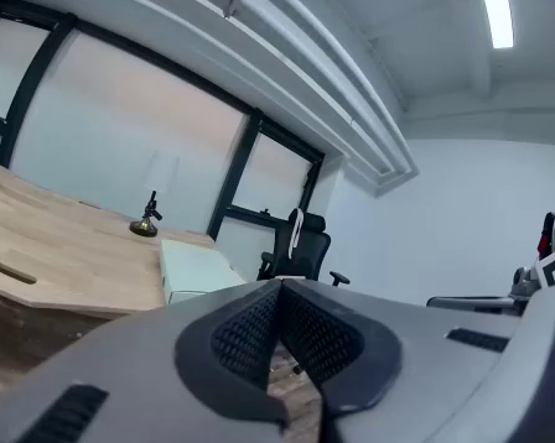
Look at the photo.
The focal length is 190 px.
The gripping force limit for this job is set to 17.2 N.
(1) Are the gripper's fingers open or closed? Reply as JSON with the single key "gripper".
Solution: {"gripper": "closed"}
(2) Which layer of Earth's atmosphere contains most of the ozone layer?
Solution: The stratosphere
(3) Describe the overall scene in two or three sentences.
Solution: A gray gripper with dark fingers fills the lower part of a wide, tilted view of a bright room. To the left is a light wooden table with a pale box and a small dark object with a brass-colored base, in front of large dark-framed windows. A black office chair stands near a white wall, and pipes run along the ceiling.
(4) Where along the depth axis is the surface at [419, 197], counting from the camera? No need to be exact.
Solution: 1.8 m from the camera.
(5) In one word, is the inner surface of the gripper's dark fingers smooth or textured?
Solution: Textured
(6) Determine whether the surface at [240, 191] is positioned farther from the camera than the surface at [357, 241].
Solution: nope
(7) whats closer to the camera the surface at [188, 109] or the surface at [429, 107]
Solution: I'd say the surface at [188, 109].
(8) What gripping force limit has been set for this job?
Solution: 17.2 N
(9) Quick sanity check: the point located at [190, 270] more than 0.7 m out from the camera?
Solution: nope
